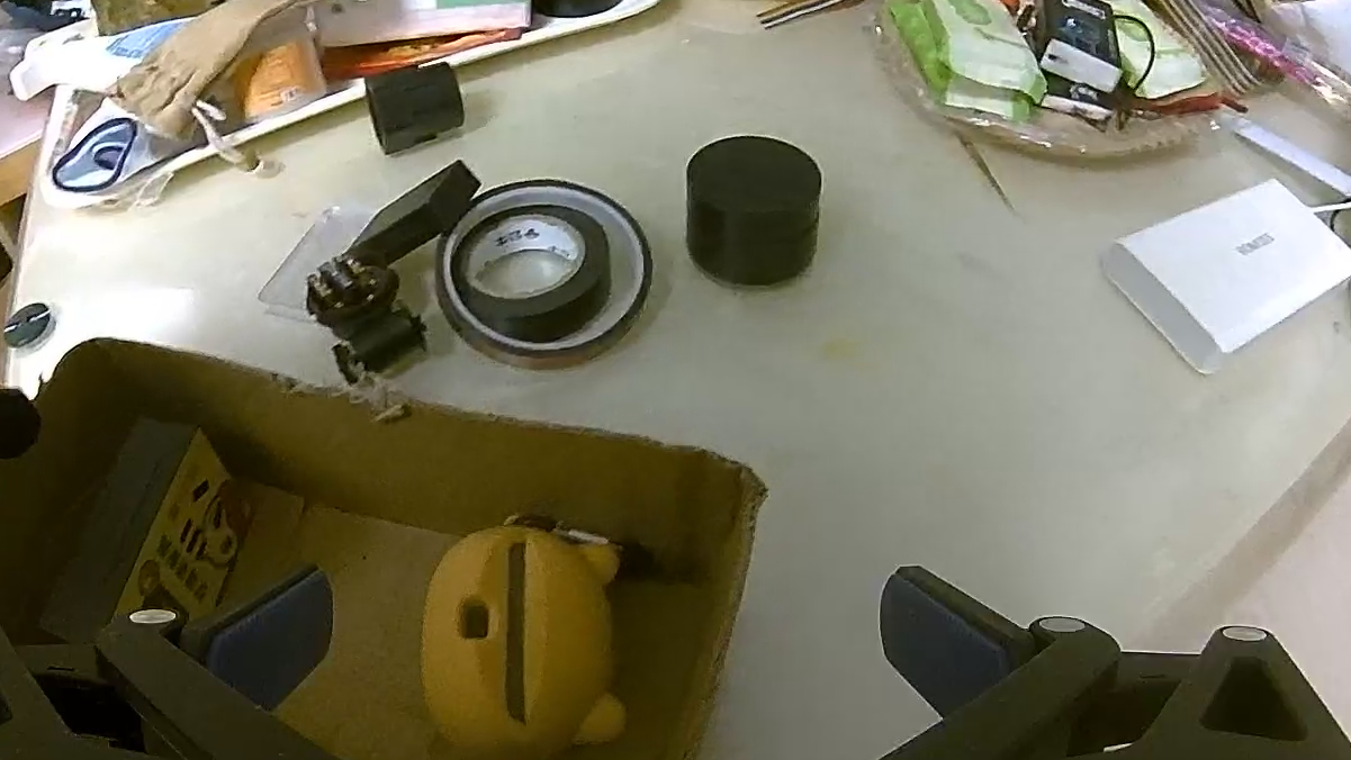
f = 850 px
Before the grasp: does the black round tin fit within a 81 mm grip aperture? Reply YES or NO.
YES

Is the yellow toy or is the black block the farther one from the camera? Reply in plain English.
The black block, it's more distant.

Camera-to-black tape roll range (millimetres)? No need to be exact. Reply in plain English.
I'd estimate 370 mm.

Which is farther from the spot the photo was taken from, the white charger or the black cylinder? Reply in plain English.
The black cylinder.

